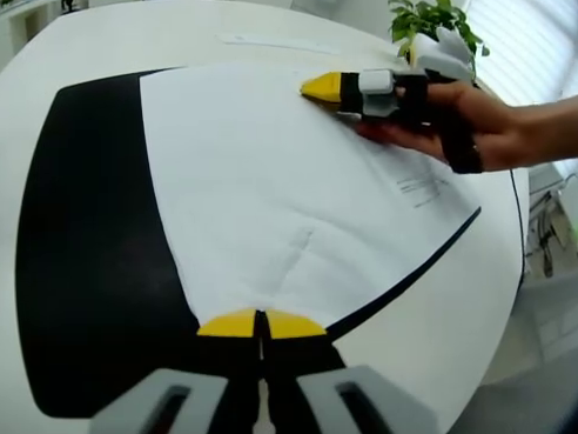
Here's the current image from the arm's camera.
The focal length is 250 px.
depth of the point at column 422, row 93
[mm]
176 mm or so.
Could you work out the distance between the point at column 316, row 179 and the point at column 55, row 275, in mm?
It comes to 194 mm.
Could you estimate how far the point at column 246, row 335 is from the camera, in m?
Somewhere near 0.089 m.
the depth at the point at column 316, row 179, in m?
0.191 m or so.
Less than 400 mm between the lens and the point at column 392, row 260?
yep
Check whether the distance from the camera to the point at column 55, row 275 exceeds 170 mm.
nope
